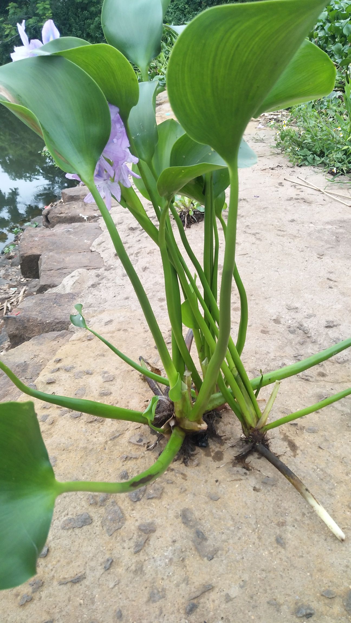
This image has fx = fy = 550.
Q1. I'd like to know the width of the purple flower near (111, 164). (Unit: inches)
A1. approximately 3.2 in

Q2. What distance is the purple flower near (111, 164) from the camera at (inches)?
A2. approximately 25.0 in

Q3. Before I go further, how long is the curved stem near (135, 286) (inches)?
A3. approximately 10.1 in

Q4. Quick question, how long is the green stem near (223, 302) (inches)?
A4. approximately 10.8 in

